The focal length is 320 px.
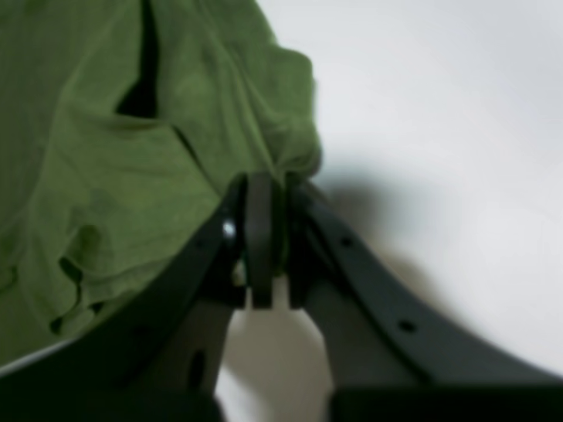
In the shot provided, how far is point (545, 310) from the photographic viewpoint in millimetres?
90

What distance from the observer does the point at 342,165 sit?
12.2 cm

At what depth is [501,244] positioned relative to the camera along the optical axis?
9.6 cm

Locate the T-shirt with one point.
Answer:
[76, 176]

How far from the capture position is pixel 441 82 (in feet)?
0.342

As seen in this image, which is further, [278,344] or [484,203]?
[278,344]

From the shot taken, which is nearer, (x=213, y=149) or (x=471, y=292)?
(x=471, y=292)

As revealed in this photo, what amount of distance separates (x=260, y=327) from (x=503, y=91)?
0.413 feet

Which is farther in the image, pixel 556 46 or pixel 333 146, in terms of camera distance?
pixel 333 146

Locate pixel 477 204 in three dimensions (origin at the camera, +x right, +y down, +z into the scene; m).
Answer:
(0.060, -0.002, 0.099)

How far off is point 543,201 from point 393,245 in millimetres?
43

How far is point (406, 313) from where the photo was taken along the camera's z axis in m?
0.060

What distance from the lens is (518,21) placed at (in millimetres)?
95

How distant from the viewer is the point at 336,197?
12.4cm

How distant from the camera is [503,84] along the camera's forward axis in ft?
0.314

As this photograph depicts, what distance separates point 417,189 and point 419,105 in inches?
1.11

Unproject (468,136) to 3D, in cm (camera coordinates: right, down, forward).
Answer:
(5.8, -2.3, 10.0)

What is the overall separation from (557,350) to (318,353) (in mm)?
76
